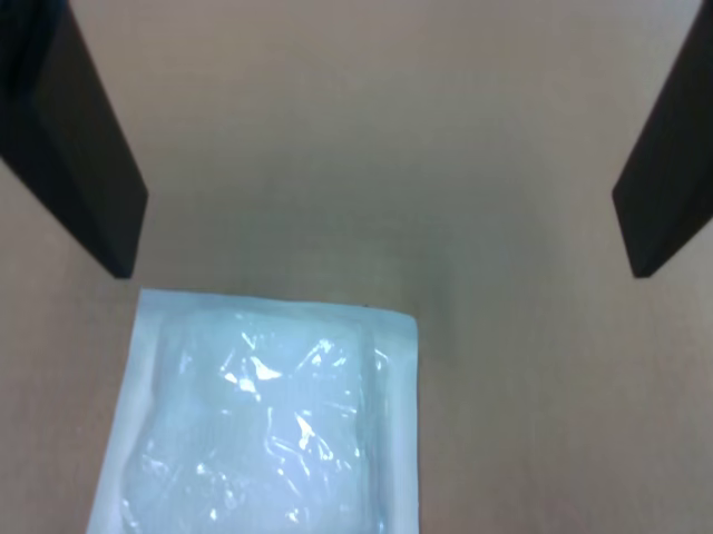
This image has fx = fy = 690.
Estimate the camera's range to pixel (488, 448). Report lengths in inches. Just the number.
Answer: 6.7
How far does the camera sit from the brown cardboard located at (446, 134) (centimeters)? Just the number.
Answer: 22.2
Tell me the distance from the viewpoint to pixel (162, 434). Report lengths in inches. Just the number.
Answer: 5.4
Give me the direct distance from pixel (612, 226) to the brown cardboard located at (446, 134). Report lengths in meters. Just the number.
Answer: 0.059
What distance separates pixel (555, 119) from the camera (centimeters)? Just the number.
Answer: 23.2
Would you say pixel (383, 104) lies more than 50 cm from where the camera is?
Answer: No
